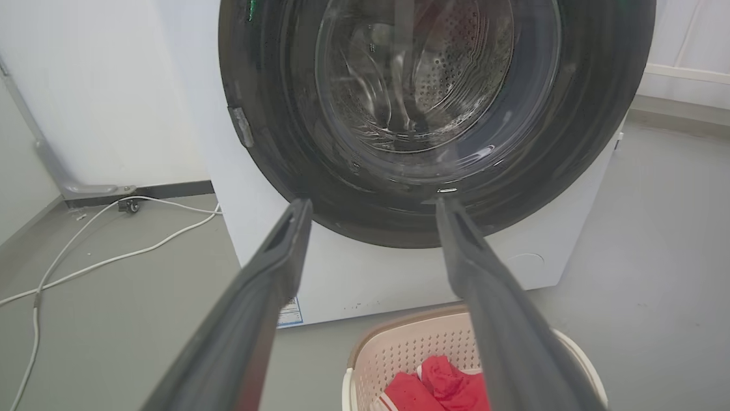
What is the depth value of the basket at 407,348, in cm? 51.6 cm
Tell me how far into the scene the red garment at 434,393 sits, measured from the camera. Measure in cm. 49.4 cm
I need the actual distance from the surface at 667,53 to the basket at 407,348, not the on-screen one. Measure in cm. 180.8 cm
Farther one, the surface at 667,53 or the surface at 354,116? The surface at 667,53
